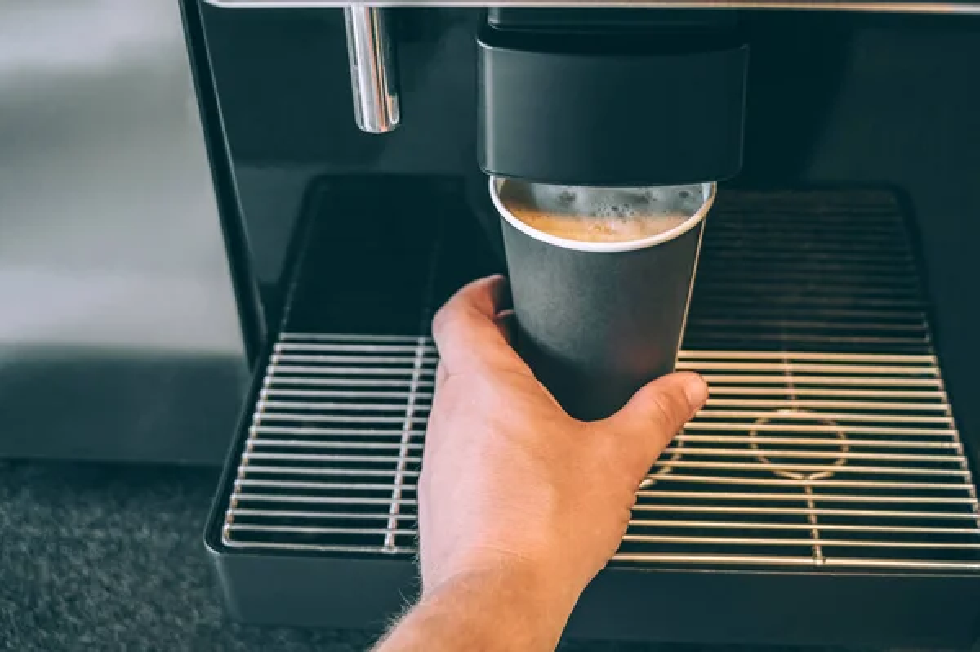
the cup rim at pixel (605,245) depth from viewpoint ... 60 cm
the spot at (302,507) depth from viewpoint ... 70 cm
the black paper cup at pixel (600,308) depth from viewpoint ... 63 cm
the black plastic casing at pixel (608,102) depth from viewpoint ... 55 cm
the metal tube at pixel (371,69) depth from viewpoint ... 59 cm
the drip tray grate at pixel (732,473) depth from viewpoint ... 69 cm
